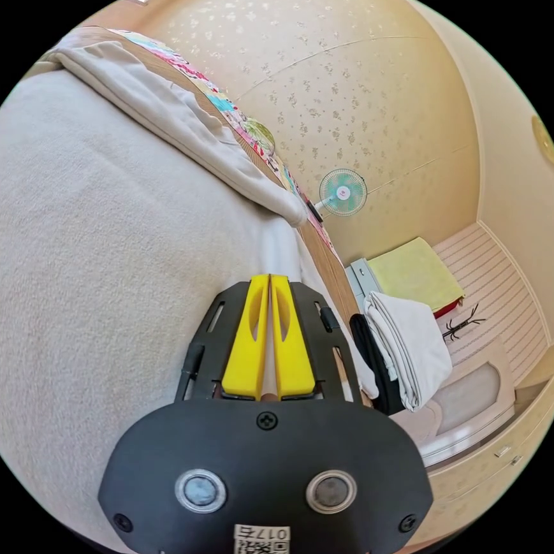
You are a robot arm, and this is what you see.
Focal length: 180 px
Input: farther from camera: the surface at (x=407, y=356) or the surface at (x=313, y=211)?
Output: The surface at (x=313, y=211)
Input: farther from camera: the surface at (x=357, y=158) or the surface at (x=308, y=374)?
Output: The surface at (x=357, y=158)
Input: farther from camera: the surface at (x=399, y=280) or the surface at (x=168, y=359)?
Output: The surface at (x=399, y=280)
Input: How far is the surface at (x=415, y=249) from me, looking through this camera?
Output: 1.88 m
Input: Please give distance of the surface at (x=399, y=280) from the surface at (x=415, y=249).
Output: 0.49 m
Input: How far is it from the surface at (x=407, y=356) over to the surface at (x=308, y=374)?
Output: 0.50 m
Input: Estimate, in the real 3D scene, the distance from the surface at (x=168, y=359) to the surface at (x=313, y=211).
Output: 1.44 m
